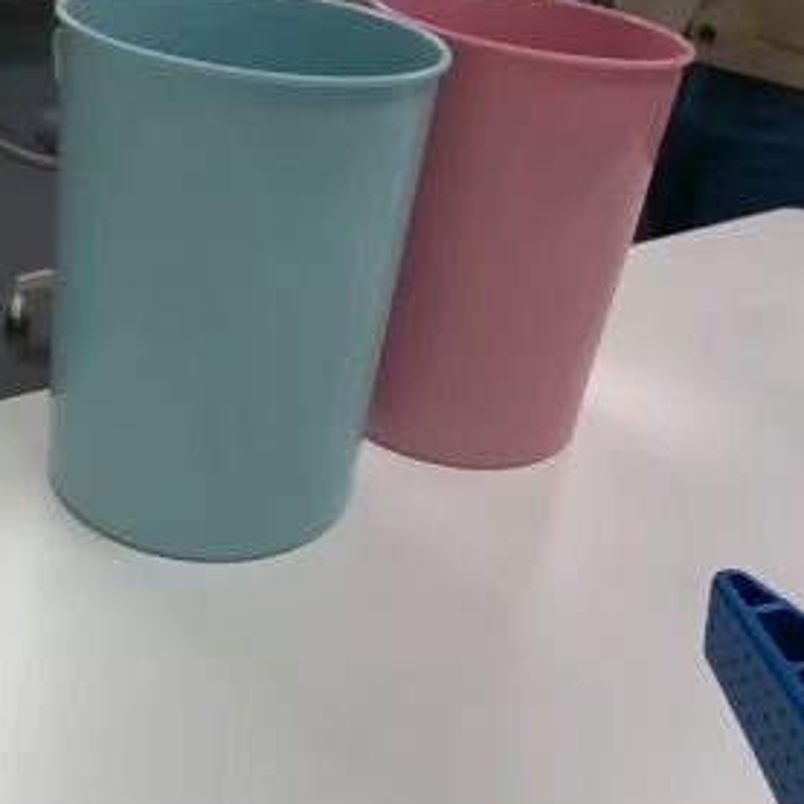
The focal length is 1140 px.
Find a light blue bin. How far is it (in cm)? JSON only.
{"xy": [233, 219], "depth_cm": 38.3}
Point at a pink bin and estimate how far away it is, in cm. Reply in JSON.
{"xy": [538, 161], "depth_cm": 47.7}
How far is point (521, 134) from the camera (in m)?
0.47
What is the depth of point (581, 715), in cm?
41.4
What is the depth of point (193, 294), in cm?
39.9
